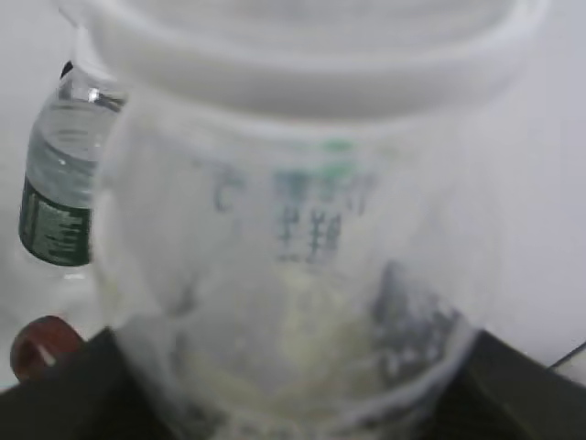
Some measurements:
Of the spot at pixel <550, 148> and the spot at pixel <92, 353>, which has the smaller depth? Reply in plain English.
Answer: The spot at pixel <92, 353> is closer to the camera.
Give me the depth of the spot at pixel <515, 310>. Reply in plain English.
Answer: Close to 341 mm.
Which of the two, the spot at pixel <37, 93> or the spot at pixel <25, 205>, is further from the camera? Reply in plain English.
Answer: I'd go with the spot at pixel <37, 93>.
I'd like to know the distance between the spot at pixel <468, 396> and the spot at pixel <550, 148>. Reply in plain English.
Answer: Straight line: 283 mm.
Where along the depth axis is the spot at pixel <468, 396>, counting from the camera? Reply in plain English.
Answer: Roughly 64 mm.
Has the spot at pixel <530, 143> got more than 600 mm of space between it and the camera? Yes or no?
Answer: no
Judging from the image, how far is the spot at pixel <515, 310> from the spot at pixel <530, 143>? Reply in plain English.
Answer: I'd say 126 mm.
